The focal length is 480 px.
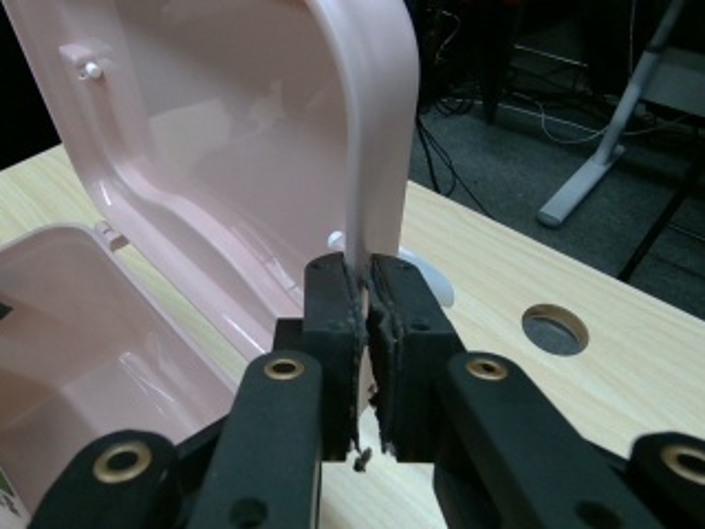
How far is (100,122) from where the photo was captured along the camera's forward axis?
0.856 feet

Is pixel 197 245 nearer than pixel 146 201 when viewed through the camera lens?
Yes

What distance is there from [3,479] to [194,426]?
0.382ft

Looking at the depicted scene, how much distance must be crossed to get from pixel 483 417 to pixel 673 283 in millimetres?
1481

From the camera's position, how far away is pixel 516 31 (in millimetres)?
1383

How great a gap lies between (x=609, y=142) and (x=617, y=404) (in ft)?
4.694

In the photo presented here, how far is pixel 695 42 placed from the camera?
131.9 centimetres

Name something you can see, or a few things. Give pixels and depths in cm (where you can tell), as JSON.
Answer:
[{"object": "open box", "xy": [69, 331], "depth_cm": 30.7}, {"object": "lid", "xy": [377, 133]}, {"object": "table", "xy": [620, 364], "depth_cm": 36.5}]

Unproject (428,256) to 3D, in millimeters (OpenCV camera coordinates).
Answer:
(66, -7, 433)

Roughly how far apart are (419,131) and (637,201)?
28.99 inches

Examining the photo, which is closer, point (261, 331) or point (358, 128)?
point (358, 128)

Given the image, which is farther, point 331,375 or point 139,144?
point 139,144

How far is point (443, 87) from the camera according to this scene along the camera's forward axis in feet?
6.389

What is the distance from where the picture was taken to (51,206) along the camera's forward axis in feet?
1.523

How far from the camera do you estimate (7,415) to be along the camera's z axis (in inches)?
11.80

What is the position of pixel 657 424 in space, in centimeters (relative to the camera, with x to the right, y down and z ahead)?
(20.2, 10.6, 33.4)

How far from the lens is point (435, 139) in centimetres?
173.7

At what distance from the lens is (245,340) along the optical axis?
0.221m
